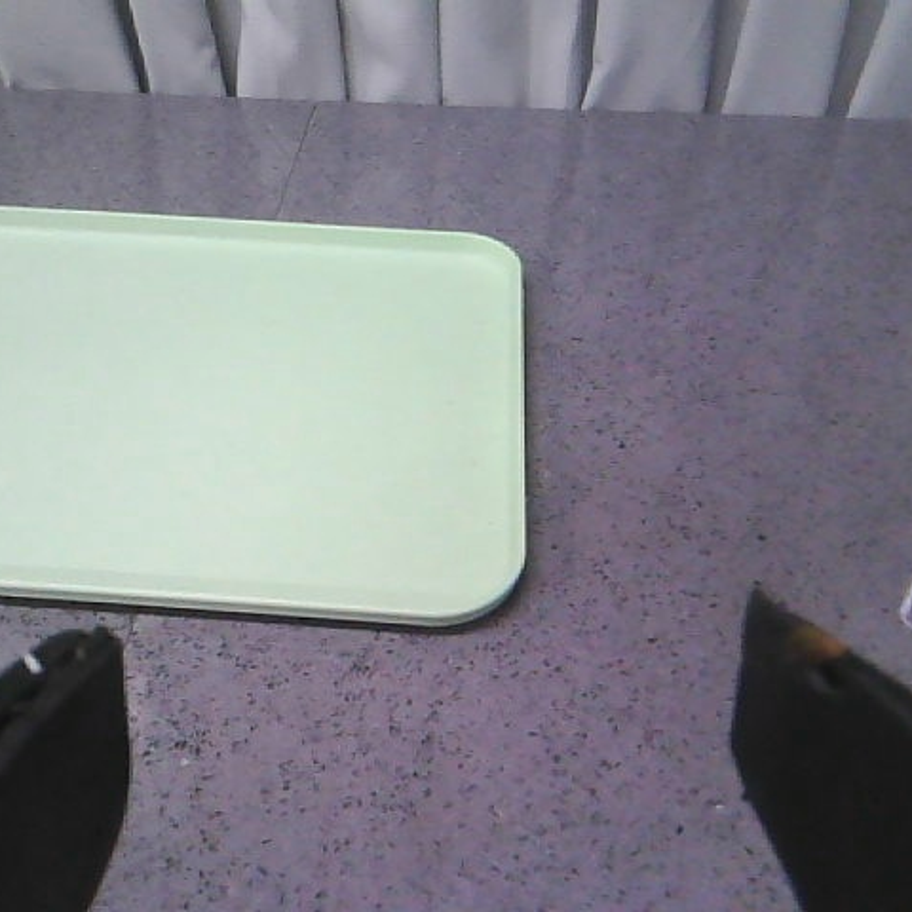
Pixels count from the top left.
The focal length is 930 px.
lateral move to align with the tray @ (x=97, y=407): left: 143mm
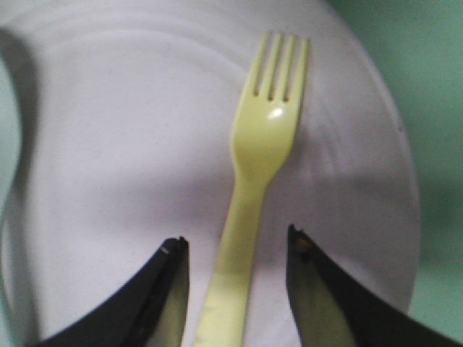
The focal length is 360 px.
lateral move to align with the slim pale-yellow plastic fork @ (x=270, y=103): right: 13mm
